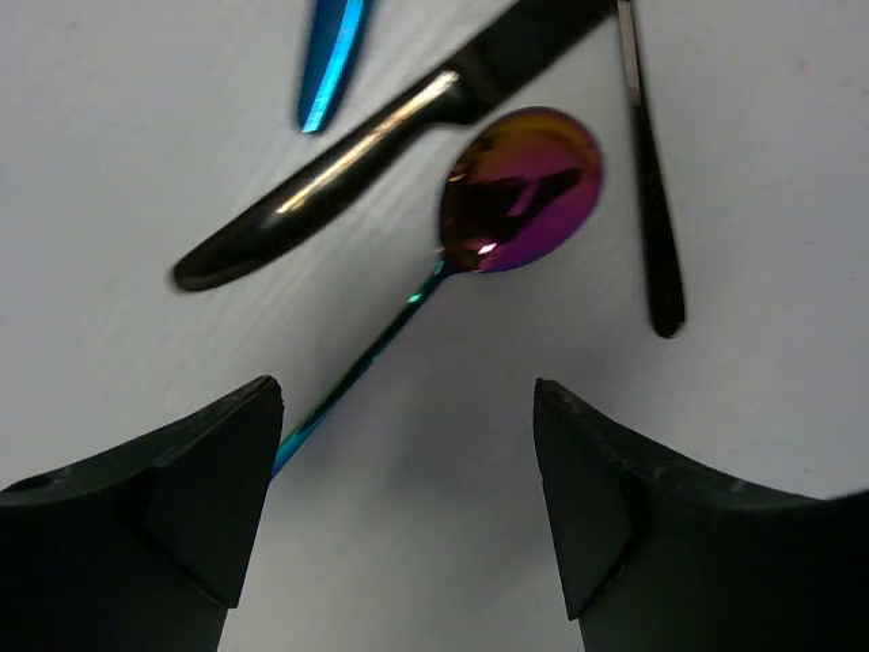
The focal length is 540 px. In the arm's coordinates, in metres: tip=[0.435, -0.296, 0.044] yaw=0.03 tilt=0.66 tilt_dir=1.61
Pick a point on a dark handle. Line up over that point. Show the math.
Dark handle: pixel (649, 177)
Spot straight below the gripper: (409, 362)
Error right in the picture: about 0.073 m
Error up in the picture: about 0.059 m
Picture right, in the arm's axes = (cos(yaw), sin(yaw)) = (cos(0.03), sin(0.03)) = (1.000, 0.030)
Picture up, in the arm's axes = (-sin(yaw), cos(yaw)) = (-0.030, 1.000)
Move = error right * picture right + error up * picture up = 0.073 * (1.000, 0.030) + 0.059 * (-0.030, 1.000) = (0.071, 0.061) m
Target = tip + move = (0.435, -0.296) + (0.071, 0.061) = (0.506, -0.235) m
Distance to move = sqrt(0.071^2 + 0.061^2) = 0.094 m
Lined up before the move (within 0.02 m)? 0.094 >= 0.02, so no
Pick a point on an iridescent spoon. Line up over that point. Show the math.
Iridescent spoon: pixel (522, 189)
Spot straight below the gripper: (409, 362)
Error right in the picture: about 0.032 m
Error up in the picture: about 0.055 m
Picture right, in the arm's axes = (cos(yaw), sin(yaw)) = (cos(0.03), sin(0.03)) = (1.000, 0.030)
Picture up, in the arm's axes = (-sin(yaw), cos(yaw)) = (-0.030, 1.000)
Move = error right * picture right + error up * picture up = 0.032 * (1.000, 0.030) + 0.055 * (-0.030, 1.000) = (0.030, 0.056) m
Target = tip + move = (0.435, -0.296) + (0.030, 0.056) = (0.465, -0.240) m
Distance to move = sqrt(0.030^2 + 0.056^2) = 0.064 m
Lined up before the move (within 0.02 m)? 0.064 >= 0.02, so no
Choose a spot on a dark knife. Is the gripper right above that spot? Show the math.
Dark knife: pixel (360, 160)
Spot straight below the gripper: (409, 362)
Error right in the picture: about -0.014 m
Error up in the picture: about 0.063 m
Picture right, in the arm's axes = (cos(yaw), sin(yaw)) = (cos(0.03), sin(0.03)) = (1.000, 0.030)
Picture up, in the arm's axes = (-sin(yaw), cos(yaw)) = (-0.030, 1.000)
Move = error right * picture right + error up * picture up = -0.014 * (1.000, 0.030) + 0.063 * (-0.030, 1.000) = (-0.016, 0.063) m
Target = tip + move = (0.435, -0.296) + (-0.016, 0.063) = (0.419, -0.233) m
Distance to move = sqrt((-0.016)^2 + 0.063^2) = 0.065 m
Lined up (within 0.02 m)? 0.065 >= 0.02, so no
